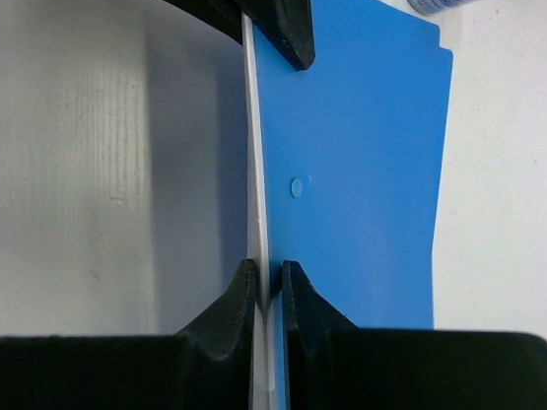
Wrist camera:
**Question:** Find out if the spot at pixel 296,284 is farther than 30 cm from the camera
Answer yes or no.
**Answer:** No

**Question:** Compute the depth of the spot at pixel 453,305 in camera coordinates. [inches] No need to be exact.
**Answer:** About 14 in

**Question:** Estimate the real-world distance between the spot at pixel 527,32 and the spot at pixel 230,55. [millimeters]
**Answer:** About 318 mm

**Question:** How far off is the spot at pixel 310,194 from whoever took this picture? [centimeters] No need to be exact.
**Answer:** About 17 cm

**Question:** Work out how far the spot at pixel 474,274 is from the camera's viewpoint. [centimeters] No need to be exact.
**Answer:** About 37 cm

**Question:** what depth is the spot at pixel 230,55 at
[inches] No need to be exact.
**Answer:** About 8 in

